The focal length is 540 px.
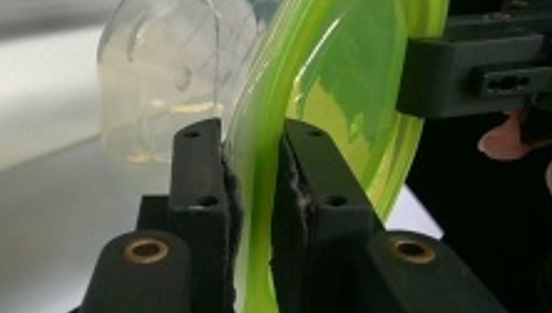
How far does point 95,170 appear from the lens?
1.132 feet

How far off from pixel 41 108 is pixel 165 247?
29.4 centimetres

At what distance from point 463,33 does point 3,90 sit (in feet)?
0.869

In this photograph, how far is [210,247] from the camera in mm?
76

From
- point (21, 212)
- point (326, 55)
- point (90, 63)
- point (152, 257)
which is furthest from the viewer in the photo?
point (90, 63)

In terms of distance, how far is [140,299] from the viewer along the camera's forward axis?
59 millimetres

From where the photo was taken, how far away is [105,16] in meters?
0.413

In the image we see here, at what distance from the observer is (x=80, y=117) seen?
0.343m

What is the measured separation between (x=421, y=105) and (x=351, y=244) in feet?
0.353

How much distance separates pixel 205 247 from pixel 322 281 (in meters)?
0.017

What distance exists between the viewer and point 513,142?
216 mm

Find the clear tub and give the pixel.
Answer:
(180, 63)

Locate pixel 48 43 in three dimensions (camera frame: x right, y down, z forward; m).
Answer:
(-0.160, -0.079, 0.359)

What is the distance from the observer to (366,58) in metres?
0.166

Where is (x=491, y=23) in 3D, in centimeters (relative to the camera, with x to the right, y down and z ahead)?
(6.9, -4.3, 18.6)

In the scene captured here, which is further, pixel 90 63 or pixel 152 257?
pixel 90 63

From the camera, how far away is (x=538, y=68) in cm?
17.0
